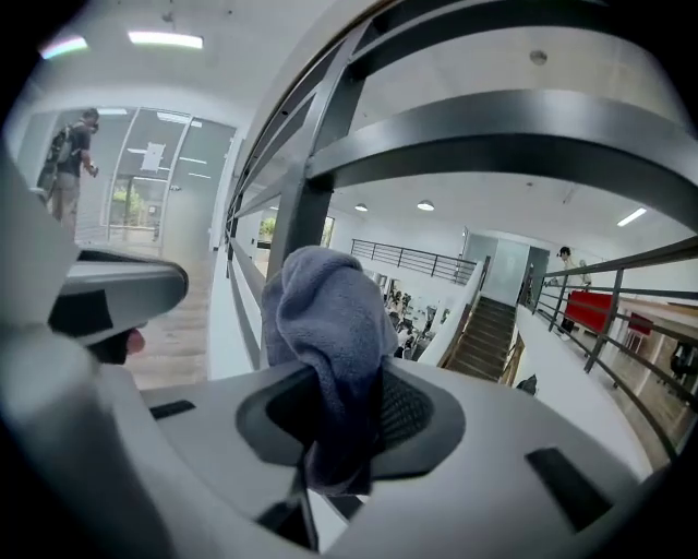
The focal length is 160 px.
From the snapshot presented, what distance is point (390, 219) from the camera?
7.599 m

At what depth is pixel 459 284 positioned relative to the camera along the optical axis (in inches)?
217.48

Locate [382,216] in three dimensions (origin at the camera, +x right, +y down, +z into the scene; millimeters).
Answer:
(1610, -2872, 7935)

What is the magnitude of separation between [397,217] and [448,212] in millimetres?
2434

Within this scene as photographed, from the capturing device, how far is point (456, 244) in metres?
5.486

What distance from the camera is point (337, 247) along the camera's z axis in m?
8.604

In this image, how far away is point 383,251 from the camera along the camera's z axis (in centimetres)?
767.6

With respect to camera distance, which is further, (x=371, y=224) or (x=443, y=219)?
(x=371, y=224)

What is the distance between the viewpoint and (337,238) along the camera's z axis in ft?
27.787

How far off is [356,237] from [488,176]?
21.895 ft

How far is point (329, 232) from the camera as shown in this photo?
822.0 centimetres

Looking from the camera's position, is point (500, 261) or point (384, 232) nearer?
point (500, 261)

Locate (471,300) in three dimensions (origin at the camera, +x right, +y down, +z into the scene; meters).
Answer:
(3.227, 0.713, 3.774)

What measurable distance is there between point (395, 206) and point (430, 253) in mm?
2739

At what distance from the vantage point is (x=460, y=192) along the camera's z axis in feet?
16.240

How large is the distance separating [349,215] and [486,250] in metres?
6.803
